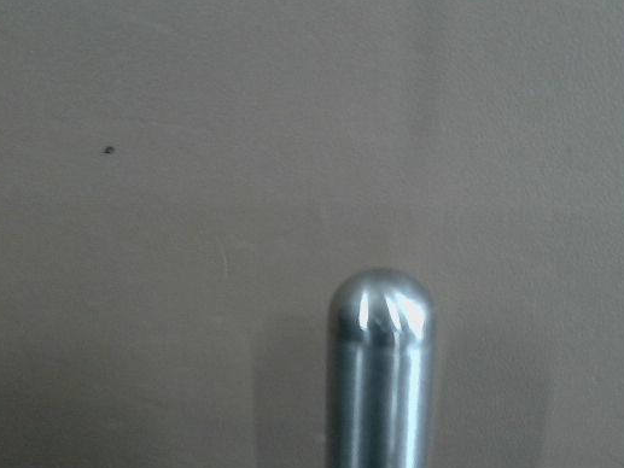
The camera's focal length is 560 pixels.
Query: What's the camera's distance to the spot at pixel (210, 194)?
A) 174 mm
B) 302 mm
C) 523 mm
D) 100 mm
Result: A
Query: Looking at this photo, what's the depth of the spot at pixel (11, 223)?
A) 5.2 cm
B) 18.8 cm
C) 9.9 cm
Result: B
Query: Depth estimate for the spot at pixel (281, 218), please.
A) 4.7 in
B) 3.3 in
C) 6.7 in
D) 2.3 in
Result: C
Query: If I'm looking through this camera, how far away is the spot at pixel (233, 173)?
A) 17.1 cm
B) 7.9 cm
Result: A
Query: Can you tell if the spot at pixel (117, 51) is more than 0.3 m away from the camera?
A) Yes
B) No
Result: B
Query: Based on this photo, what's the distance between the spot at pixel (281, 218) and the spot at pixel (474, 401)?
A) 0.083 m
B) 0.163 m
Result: A
